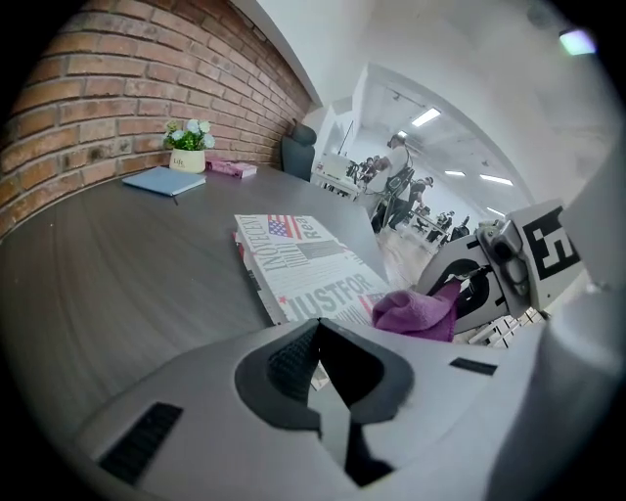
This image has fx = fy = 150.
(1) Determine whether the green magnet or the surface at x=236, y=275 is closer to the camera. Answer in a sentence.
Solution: This photo doesn't show any green magnet.
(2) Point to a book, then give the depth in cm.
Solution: x=303, y=263, 19 cm
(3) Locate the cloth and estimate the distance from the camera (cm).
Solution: x=416, y=311, 10 cm
